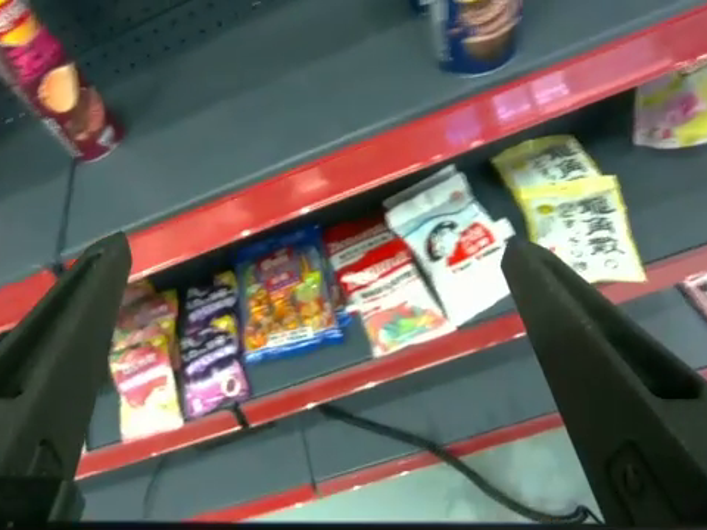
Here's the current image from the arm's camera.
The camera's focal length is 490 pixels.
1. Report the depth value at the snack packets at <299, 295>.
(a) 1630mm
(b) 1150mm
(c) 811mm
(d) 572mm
(c)
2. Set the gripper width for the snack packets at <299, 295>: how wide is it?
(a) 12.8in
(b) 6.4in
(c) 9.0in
(b)
